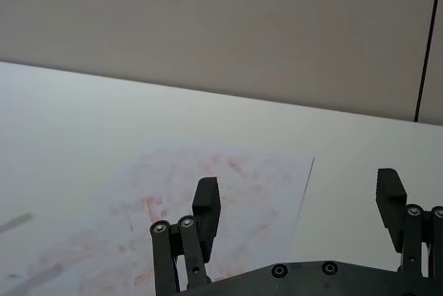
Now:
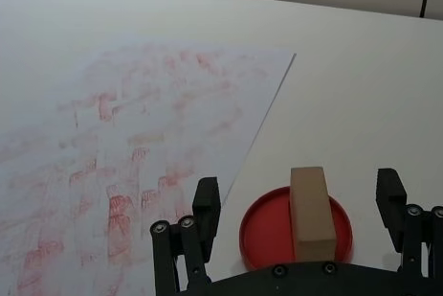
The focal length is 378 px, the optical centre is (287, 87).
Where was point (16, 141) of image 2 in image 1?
[79, 244]
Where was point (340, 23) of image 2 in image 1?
[348, 127]
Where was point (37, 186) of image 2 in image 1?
[106, 289]
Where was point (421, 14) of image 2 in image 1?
[415, 119]
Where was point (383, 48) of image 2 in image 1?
[388, 152]
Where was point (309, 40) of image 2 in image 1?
[324, 144]
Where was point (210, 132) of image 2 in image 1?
[251, 234]
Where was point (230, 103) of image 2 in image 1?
[263, 206]
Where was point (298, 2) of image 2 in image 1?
[309, 106]
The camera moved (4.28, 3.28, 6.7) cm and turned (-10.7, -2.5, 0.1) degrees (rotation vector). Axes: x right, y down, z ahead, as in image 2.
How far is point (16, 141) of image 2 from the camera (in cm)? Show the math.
In image 1: (79, 244)
Lens distortion: small
With the camera's turn undone = (79, 244) rotated by (10.7, 2.5, -0.1) degrees = (111, 164)
Shift in x = 111 − 16 = 95 px
Pixels from centre = 111 − 287 = -176 px
Depth = (focal length × move right − pixels from centre × move ahead) ÷ shift = (378 × 4.28 − (-176) × 6.7) ÷ 95 = (1617.84 − (-1179.2)) ÷ 95 = 2797.04 ÷ 95 = 29.4 cm
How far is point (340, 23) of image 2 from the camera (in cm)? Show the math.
In image 1: (348, 127)
Lens distortion: small
With the camera's turn undone = (348, 127) rotated by (10.7, 2.5, -0.1) degrees = (365, 56)
Shift in y = 56 − 23 = 33 px
Pixels from centre = 56 − 87 = -31 px
Depth = (focal length × move down − pixels from centre × move ahead) ÷ shift = (378 × 3.28 − (-31) × 6.7) ÷ 33 = (1239.84 − (-207.7)) ÷ 33 = 1447.54 ÷ 33 = 43.9 cm
